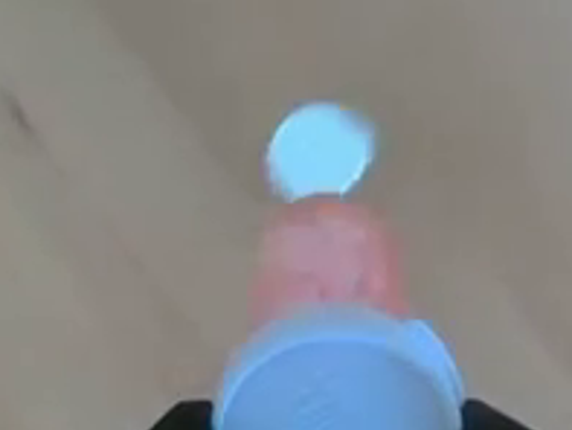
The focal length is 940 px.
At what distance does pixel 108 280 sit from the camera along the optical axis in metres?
0.34

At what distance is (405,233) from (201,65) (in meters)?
0.09

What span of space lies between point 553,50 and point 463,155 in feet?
0.14

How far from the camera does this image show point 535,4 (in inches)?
11.62

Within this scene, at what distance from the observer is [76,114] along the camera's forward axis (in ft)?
1.11

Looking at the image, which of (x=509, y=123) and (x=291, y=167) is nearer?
(x=291, y=167)

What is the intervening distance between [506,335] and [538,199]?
1.80 inches

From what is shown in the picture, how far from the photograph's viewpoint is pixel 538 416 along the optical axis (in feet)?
1.01

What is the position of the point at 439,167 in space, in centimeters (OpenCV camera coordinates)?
(4.9, -1.5, 30.8)

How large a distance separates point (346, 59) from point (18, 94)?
123 mm

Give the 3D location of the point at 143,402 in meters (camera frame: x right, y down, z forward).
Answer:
(-0.054, 0.070, 0.346)

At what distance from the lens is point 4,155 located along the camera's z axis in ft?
1.15

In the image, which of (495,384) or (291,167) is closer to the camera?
(291,167)

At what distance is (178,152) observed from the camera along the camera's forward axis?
0.33m

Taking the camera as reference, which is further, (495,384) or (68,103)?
(68,103)

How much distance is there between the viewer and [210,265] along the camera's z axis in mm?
333

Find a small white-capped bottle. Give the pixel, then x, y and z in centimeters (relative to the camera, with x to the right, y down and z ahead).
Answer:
(320, 155), at (0.9, -1.6, 25.4)

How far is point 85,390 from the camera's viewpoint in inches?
13.83
